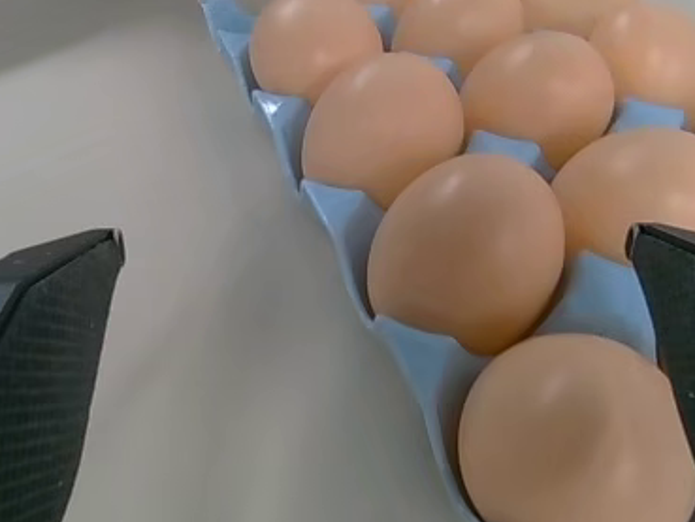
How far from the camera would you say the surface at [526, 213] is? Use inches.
6.3

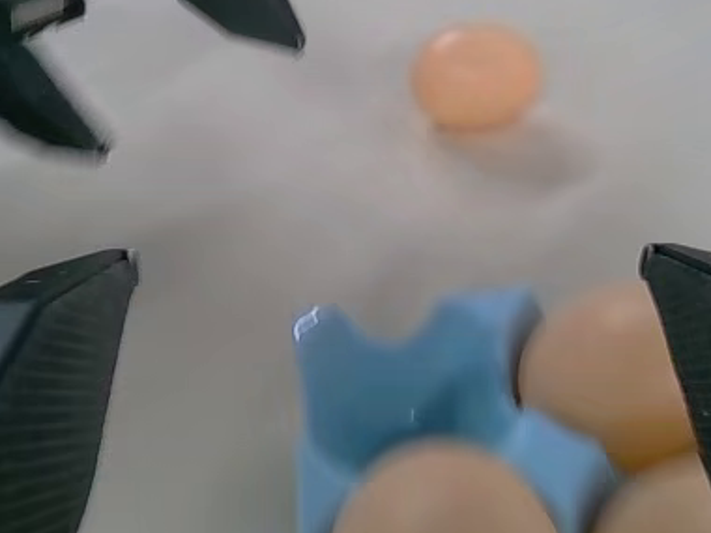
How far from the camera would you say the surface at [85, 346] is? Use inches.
3.3

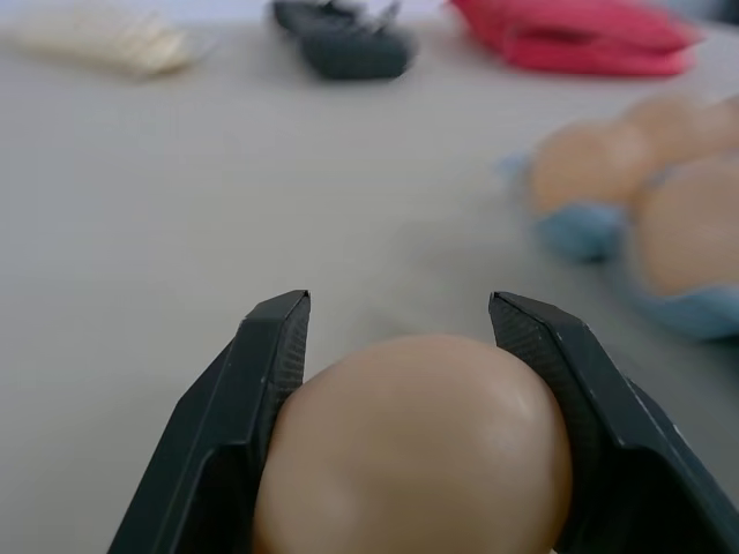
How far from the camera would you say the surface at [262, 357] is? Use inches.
2.7

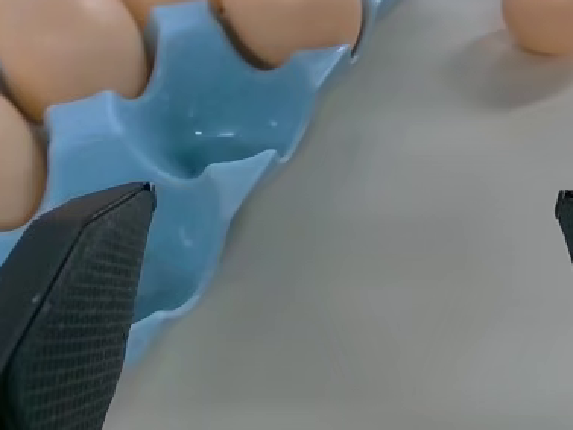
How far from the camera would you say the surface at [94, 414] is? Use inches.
3.1

